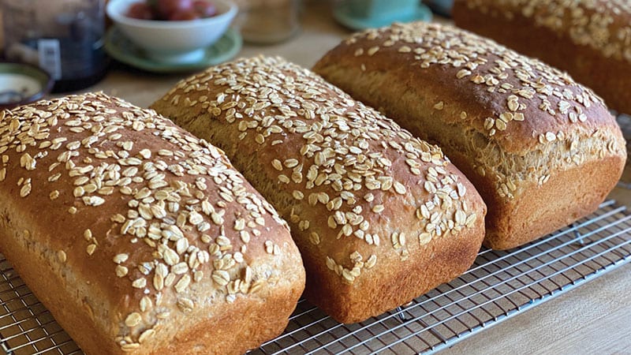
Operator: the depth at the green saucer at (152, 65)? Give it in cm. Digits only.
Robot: 124.7
